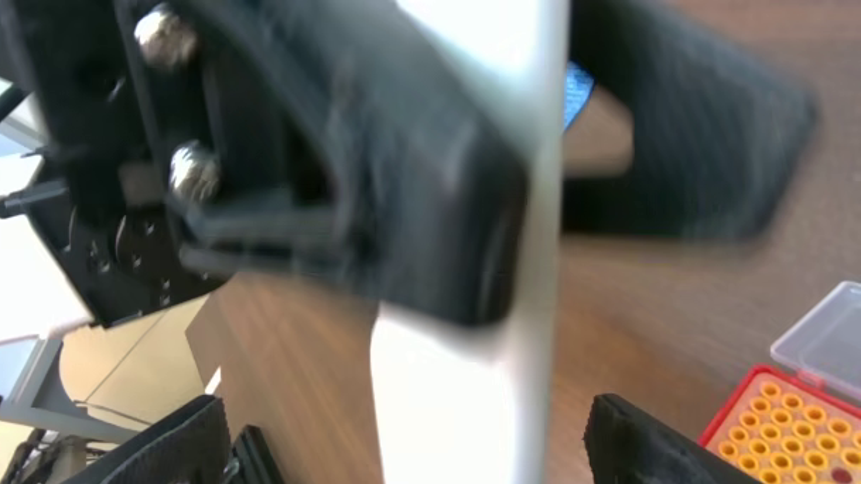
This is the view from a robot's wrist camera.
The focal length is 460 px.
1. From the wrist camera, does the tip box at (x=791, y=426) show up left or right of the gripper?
right
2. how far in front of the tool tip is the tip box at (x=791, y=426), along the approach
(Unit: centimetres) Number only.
8.5
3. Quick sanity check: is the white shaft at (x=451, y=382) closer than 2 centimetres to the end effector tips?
no
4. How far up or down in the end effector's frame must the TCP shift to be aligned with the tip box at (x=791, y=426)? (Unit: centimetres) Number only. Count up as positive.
-10.1
